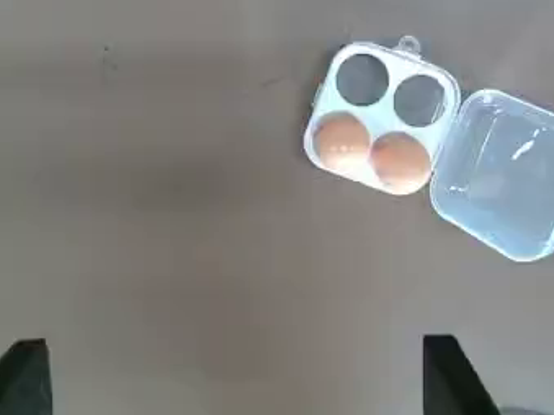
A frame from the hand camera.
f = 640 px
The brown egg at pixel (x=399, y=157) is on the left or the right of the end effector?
right
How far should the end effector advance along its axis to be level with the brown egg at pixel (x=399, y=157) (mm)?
approximately 301 millimetres
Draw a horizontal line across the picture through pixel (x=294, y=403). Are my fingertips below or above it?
above
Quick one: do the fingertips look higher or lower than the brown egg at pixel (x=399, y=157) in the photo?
lower
